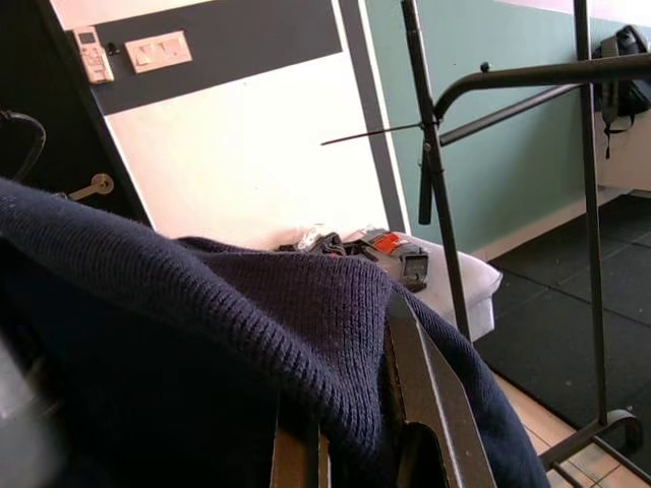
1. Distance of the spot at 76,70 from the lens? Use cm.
It's 106.8 cm away.
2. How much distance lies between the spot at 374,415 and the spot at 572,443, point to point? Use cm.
Approximately 115.3 cm.
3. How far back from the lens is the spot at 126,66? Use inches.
Estimated at 42.9 in.
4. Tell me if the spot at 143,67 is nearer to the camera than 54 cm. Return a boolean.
false
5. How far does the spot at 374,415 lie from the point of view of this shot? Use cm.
Maybe 6.6 cm.
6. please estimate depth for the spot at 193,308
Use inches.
The spot at 193,308 sits about 2.6 in away.
